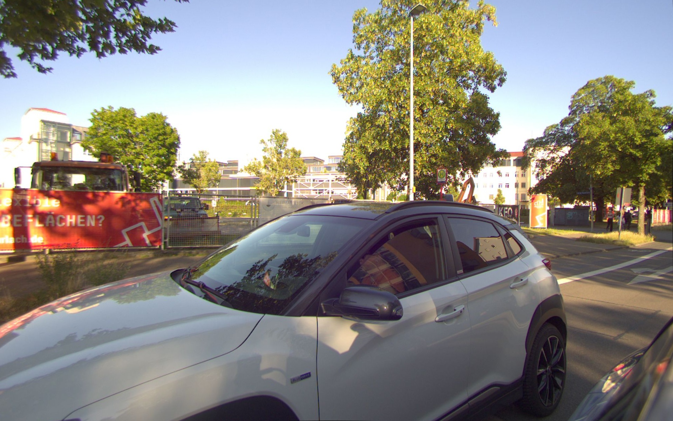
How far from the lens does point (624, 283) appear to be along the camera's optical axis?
7.58 metres

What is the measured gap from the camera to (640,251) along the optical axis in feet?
47.0

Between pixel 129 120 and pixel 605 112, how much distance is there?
1335 inches

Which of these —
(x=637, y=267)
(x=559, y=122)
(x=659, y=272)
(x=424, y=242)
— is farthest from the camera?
(x=559, y=122)

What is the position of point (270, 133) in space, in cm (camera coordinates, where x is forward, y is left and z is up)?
(3248, 570, 654)

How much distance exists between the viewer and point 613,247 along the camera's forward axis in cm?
1591

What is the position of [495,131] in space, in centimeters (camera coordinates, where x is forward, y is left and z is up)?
(1514, -709, 313)

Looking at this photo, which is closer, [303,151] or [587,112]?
[587,112]

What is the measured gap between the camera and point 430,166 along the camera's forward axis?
1826 centimetres

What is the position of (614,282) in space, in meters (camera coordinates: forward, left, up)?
(7.67, -6.22, -1.61)

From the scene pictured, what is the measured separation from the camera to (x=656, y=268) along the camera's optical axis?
31.9ft

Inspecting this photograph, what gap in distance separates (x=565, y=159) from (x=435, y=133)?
104 ft

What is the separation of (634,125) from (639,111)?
2.09 m

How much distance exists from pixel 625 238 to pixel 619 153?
7.38m

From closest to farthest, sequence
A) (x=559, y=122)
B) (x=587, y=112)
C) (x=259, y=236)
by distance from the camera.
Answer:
(x=259, y=236)
(x=587, y=112)
(x=559, y=122)

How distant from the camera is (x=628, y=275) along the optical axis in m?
8.51

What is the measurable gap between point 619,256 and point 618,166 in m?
13.0

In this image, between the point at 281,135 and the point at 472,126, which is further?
the point at 281,135

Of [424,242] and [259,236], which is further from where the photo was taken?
[424,242]

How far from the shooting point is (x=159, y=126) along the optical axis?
1099 inches

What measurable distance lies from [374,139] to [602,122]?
1474 cm

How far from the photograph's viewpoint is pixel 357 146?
56.5 ft

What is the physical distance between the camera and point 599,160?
22.3m
